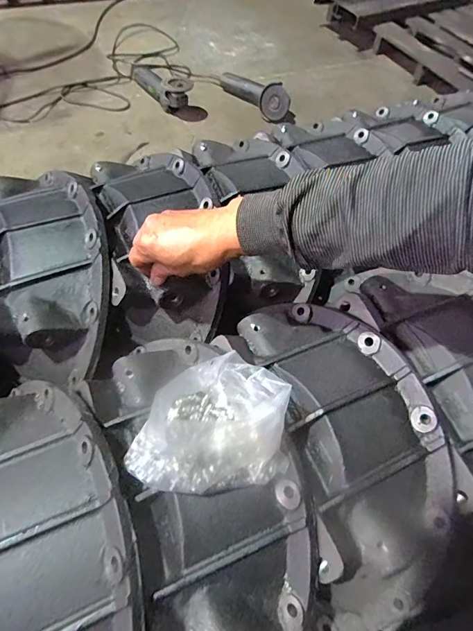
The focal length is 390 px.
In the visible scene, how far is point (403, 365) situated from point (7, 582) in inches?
16.16

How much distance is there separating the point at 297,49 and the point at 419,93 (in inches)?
19.21

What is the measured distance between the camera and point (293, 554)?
0.356 m

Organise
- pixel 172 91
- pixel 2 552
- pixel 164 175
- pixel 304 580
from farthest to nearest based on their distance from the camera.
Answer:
1. pixel 172 91
2. pixel 164 175
3. pixel 304 580
4. pixel 2 552

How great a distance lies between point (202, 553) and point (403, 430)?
0.758 feet

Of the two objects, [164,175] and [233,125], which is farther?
[233,125]

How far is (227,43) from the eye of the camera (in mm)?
1475

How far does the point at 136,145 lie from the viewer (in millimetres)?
1123

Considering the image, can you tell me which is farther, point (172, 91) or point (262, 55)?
point (262, 55)

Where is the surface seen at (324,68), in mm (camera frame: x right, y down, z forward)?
(327, -911, 1443)

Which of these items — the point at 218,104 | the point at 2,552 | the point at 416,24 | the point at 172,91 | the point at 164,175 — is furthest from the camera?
the point at 416,24

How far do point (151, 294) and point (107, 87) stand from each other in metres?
1.072

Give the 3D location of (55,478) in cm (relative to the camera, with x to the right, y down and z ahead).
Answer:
(-16.3, 14.8, 35.3)

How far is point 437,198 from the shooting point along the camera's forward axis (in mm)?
285

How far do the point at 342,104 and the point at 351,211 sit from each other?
1.245m

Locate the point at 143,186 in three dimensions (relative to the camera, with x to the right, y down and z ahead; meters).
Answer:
(-0.136, -0.189, 0.575)

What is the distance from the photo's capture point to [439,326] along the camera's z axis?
466 millimetres

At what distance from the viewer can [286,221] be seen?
34.6 cm

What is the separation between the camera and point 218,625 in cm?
32.5

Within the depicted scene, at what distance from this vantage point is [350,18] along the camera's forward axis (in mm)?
1449

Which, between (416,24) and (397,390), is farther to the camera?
(416,24)

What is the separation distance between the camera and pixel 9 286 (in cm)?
48.3

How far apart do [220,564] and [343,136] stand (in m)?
0.656
